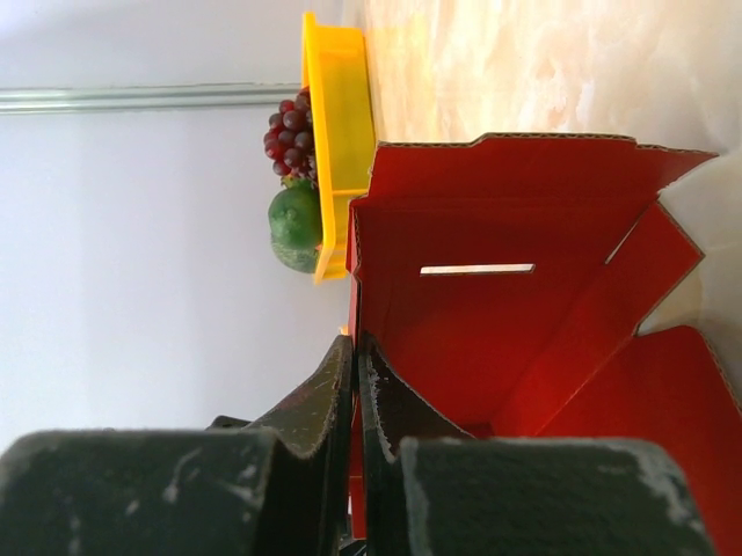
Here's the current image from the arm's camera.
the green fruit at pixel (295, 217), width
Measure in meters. 0.052
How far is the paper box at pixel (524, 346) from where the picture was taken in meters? 0.175
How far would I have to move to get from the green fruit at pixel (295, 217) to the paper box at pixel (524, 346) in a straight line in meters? 0.307
